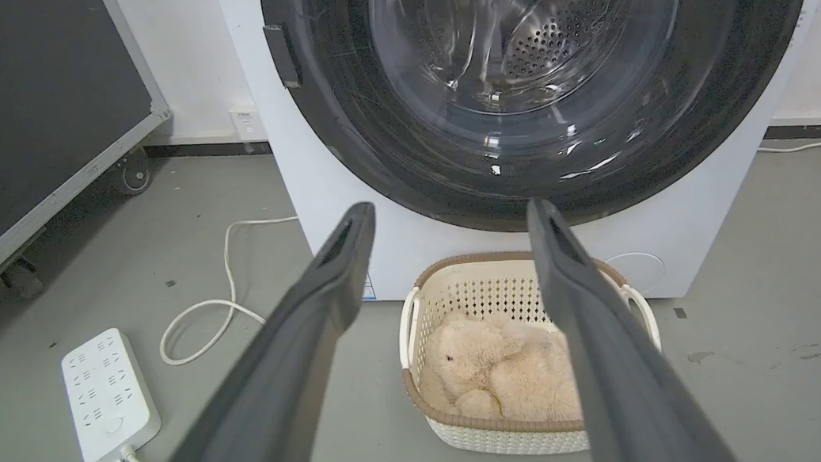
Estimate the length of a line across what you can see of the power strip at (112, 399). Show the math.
True size ≈ 11.0 cm
Opposite edges: (73, 416), (146, 386)
Size in the image = √((146 − 73)² + (416 − 386)²) = 79 px
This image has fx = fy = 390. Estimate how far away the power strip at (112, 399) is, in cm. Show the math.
Depth = focal length × true size ÷ size in the image = 390 × 11.0 ÷ 79 = 54.3 cm
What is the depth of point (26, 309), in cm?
75.1
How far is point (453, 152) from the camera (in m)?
0.468
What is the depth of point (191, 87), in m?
1.039
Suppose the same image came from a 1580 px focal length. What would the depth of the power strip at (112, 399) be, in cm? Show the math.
Depth = focal length × true size ÷ size in the image = 1580 × 11.0 ÷ 79 = 220.0 cm
